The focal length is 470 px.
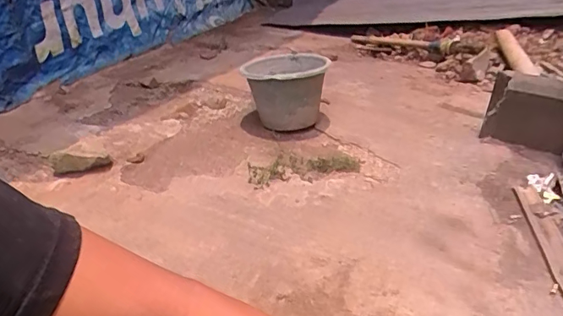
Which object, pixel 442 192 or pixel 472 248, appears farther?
pixel 442 192

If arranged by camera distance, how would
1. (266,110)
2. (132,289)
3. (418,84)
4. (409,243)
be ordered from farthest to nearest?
(418,84) → (266,110) → (409,243) → (132,289)

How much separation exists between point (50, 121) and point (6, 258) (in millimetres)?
1333

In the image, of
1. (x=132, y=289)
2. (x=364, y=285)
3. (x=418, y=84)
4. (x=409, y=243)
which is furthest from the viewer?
(x=418, y=84)

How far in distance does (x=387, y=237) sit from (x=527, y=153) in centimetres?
64.0

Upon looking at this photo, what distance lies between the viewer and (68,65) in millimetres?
1680

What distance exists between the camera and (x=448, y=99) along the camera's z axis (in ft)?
5.22

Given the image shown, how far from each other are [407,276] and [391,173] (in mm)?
370

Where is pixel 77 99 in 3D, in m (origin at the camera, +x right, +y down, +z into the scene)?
(-0.691, -0.199, 1.598)

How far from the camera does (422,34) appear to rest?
1.90 meters

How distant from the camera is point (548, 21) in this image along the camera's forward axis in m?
1.74

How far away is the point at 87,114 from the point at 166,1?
801mm

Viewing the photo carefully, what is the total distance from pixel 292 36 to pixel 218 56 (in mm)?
400

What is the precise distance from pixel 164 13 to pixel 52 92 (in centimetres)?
66.0

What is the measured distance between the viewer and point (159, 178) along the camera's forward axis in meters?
1.21

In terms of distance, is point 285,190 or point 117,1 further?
point 117,1

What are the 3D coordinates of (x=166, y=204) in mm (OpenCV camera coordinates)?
(-278, 112, 1144)

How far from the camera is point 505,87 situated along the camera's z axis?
133.7cm

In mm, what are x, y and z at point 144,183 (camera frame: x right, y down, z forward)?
(-345, 65, 1192)

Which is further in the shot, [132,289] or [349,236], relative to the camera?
[349,236]

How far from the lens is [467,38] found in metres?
1.90

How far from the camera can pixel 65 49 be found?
168.8 centimetres

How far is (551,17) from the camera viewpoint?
1727 mm
